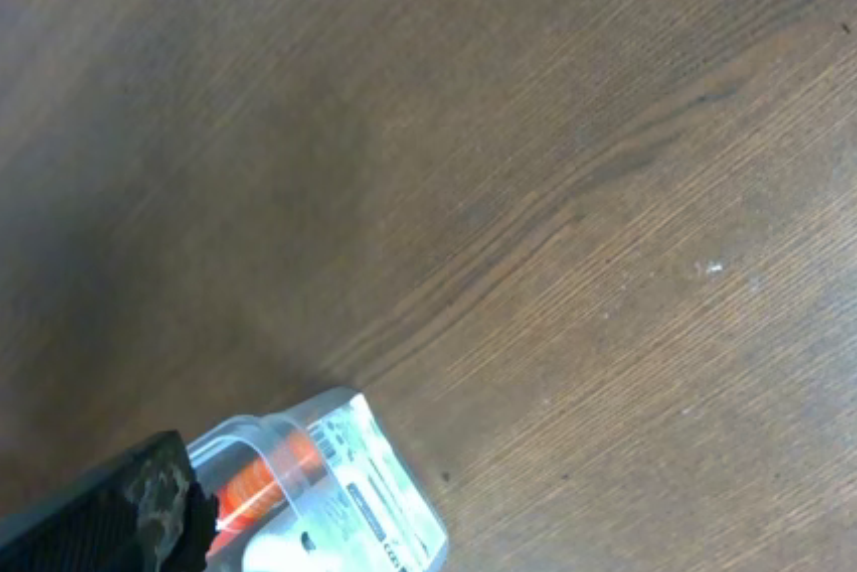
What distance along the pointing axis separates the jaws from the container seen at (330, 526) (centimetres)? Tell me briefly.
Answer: 13.4 cm ahead.
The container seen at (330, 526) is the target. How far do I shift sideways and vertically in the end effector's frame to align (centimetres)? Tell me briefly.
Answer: Move 7.8 cm to the left and 16.7 cm down.
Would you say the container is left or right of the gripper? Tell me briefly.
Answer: Left for the container.
